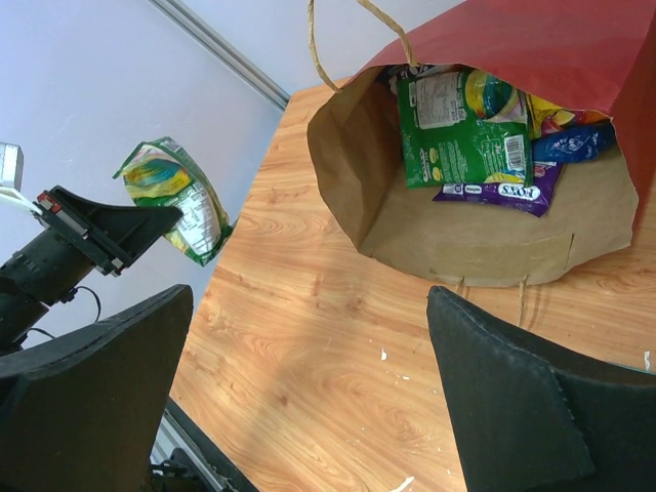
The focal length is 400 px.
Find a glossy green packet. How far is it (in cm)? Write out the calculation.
Position in the image: (463, 117)
Edge pixels: (459, 69), (469, 183)
Apparent span = sqrt((469 - 459)^2 + (183 - 69)^2) = 114 px
Physical span ≈ 12.4 cm
Distance from the camera = focal length * physical span / apparent span = 400 * 12.4 / 114 = 43.5 cm
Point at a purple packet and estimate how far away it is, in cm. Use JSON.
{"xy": [534, 199], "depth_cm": 41.8}
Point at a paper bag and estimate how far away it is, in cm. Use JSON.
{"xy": [581, 53], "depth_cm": 25.8}
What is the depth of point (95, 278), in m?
0.743
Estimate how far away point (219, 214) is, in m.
0.478
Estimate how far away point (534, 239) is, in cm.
40.9
